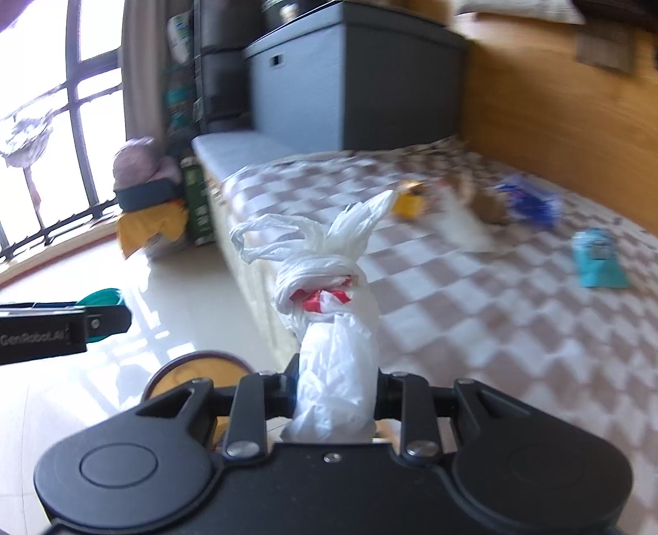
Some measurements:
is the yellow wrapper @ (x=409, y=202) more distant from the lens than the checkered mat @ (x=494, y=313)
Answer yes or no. Yes
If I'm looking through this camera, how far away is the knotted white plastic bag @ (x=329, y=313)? About 12.9 centimeters
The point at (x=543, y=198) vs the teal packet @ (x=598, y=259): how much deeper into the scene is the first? About 13.1 centimeters
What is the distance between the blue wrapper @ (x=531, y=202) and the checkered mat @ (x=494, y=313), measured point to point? About 28.4 centimeters
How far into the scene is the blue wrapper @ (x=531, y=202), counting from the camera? About 40.7 centimeters
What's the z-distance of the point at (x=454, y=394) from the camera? About 8.4 centimeters
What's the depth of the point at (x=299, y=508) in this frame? About 4.1 centimeters
